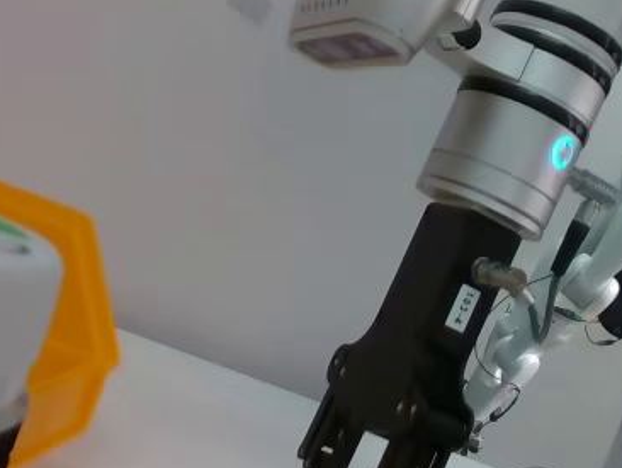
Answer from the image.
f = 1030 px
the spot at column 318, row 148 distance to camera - 30.8 inches.
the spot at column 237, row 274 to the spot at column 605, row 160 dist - 76.1 inches.
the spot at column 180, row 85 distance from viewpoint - 31.2 inches.
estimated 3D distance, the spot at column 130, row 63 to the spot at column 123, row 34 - 0.9 inches.
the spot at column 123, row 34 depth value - 31.4 inches.
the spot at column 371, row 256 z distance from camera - 31.0 inches.
